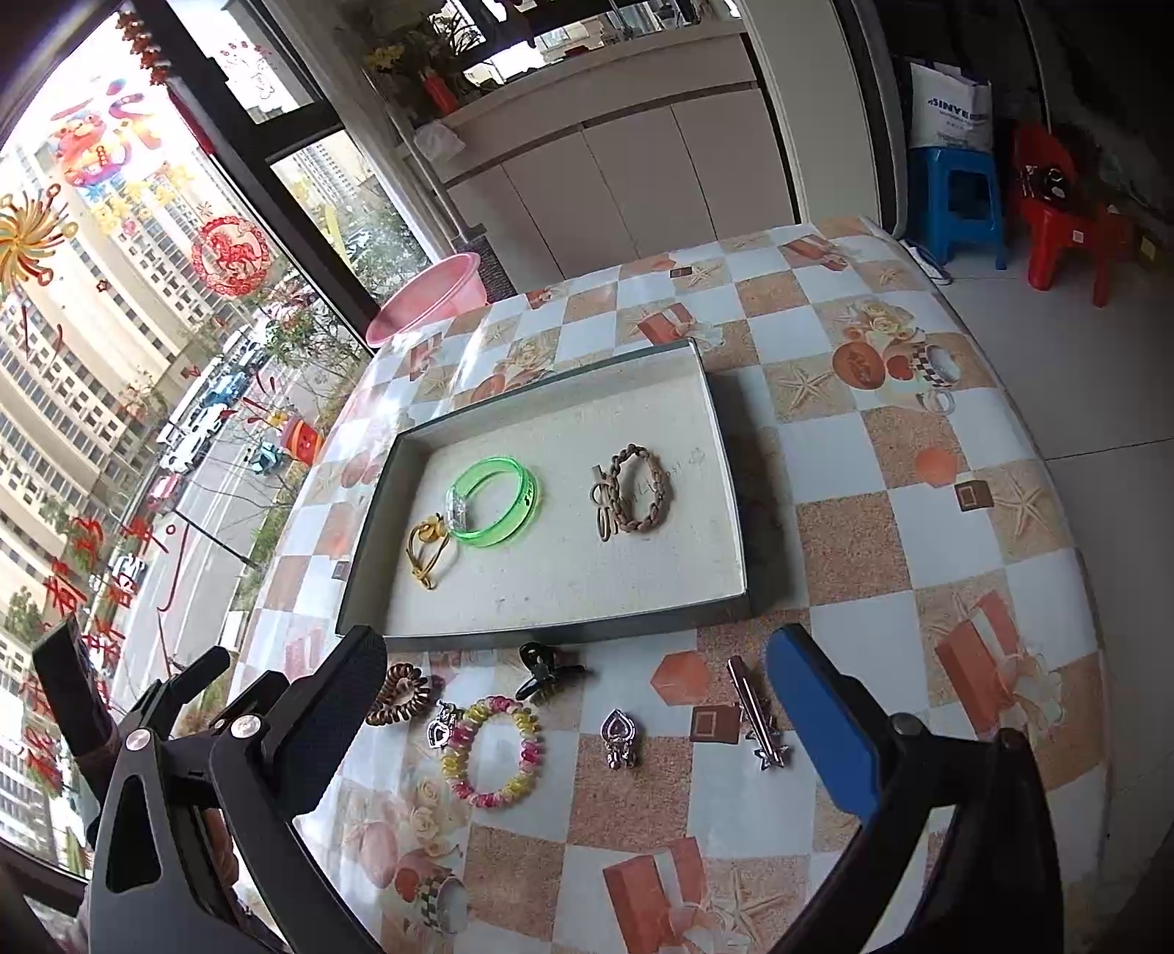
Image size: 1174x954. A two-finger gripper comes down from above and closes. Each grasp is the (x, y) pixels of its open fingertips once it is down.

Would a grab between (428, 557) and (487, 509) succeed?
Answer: Yes

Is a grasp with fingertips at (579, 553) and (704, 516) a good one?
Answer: No

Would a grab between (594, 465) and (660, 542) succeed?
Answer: Yes

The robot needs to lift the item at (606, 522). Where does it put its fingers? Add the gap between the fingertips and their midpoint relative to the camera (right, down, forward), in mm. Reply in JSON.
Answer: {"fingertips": [[568, 506], [692, 474]], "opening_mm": 89, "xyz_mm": [36, -7, 304]}

